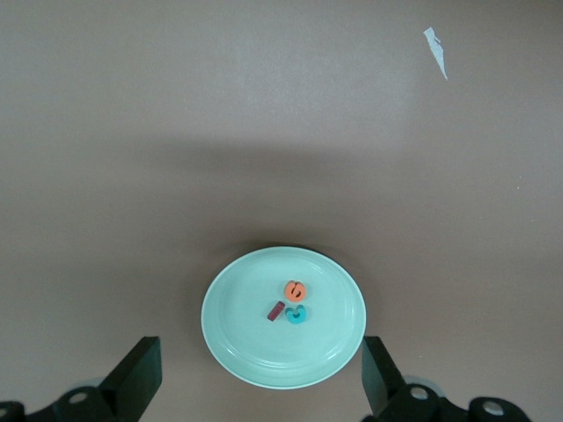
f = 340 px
Q: Compute the norm of the vector from pixel column 275, row 60 to pixel column 316, row 360.
(A) 36.2 cm (B) 20.8 cm (C) 6.9 cm (D) 11.9 cm
A: A
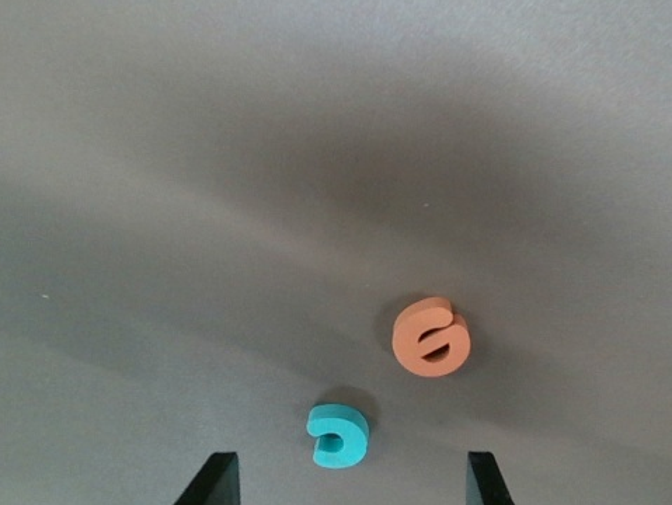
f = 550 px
Q: Compute the norm of the vector from pixel column 272, row 108 to pixel column 498, row 453.
(A) 22.9 cm (B) 14.7 cm (C) 9.4 cm (D) 35.7 cm
A: B
